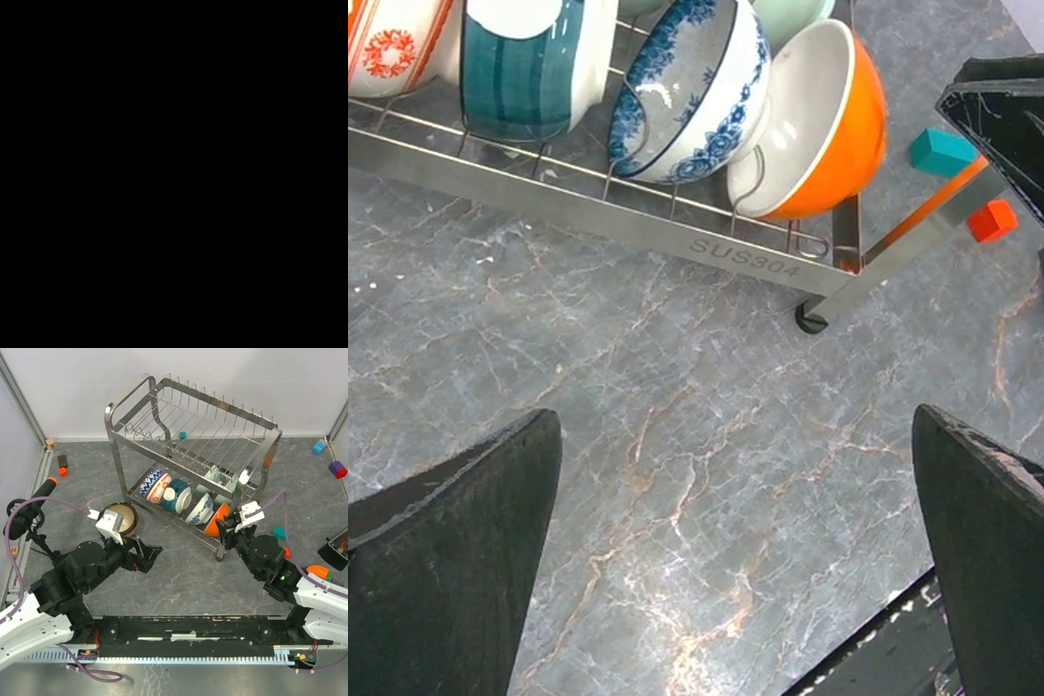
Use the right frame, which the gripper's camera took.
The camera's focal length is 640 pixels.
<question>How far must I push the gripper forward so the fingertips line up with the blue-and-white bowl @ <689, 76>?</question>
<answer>The blue-and-white bowl @ <689, 76> is 0.291 metres ahead.</answer>
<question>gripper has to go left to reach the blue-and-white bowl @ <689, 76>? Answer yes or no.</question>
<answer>Yes</answer>
